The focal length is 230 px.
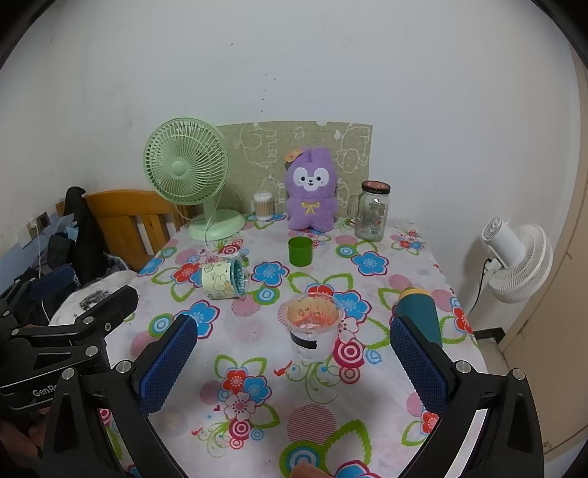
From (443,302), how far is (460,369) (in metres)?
0.390

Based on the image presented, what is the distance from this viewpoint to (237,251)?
0.510m

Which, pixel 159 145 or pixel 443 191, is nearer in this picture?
pixel 159 145

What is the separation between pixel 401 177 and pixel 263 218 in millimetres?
430

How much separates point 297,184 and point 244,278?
0.918ft

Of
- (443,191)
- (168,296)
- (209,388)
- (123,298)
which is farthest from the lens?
(443,191)

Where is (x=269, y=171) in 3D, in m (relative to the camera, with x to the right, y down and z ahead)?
(-0.071, -0.200, 0.656)

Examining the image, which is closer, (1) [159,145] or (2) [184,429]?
(2) [184,429]

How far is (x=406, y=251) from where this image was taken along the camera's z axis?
524mm

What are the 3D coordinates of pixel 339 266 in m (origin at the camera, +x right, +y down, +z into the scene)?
(0.097, 0.058, 0.479)

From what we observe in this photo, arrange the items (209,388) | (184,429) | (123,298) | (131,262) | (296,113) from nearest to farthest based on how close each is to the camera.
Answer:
(123,298), (184,429), (209,388), (296,113), (131,262)

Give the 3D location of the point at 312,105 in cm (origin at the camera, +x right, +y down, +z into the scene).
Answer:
(5.1, -36.1, 54.9)

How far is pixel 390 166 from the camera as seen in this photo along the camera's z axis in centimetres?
60.5

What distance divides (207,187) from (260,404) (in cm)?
44.8

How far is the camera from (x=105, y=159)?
65.5 cm

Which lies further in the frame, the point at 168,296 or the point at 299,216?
the point at 299,216

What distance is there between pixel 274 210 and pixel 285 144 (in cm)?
21.0

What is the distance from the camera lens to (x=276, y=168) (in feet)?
2.134

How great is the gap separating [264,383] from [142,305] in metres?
0.294

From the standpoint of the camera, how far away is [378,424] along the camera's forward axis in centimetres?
19.6

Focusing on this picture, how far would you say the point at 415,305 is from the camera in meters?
0.300

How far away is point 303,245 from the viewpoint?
19.52 inches

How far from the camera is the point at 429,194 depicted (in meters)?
0.624
